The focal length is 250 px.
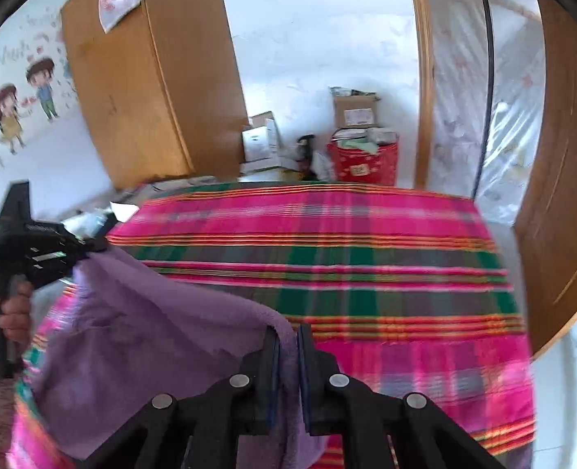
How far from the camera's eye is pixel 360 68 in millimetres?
987

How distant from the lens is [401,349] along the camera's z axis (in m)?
0.214

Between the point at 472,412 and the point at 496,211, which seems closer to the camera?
the point at 472,412

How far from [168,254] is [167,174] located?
88.8cm

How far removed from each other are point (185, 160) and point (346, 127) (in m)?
0.749

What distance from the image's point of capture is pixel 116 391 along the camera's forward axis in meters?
0.196

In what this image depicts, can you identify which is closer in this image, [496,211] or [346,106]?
[346,106]

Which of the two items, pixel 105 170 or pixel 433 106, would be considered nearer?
pixel 433 106

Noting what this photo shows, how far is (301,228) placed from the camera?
0.386 metres

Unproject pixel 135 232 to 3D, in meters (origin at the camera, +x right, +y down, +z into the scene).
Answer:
(-0.328, -0.014, 0.467)

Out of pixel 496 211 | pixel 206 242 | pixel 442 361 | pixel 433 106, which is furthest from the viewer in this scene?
pixel 496 211

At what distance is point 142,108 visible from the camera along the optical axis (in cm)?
88.8

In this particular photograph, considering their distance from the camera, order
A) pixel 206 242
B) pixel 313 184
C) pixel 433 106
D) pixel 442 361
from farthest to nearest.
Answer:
pixel 433 106, pixel 313 184, pixel 206 242, pixel 442 361

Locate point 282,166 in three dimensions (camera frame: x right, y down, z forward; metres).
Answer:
(-0.033, -0.365, 1.315)

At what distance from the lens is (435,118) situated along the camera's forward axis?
1180 millimetres

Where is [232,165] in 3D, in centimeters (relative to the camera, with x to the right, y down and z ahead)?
(-31.0, -38.9, 133.3)

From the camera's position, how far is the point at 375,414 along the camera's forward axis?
2.22 inches

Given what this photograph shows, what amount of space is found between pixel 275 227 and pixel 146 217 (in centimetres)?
32.4

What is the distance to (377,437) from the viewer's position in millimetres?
47

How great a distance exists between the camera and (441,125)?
46.77 inches

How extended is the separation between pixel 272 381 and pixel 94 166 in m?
1.798

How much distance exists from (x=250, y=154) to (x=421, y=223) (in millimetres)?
1180

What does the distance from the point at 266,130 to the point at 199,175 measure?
0.452 metres
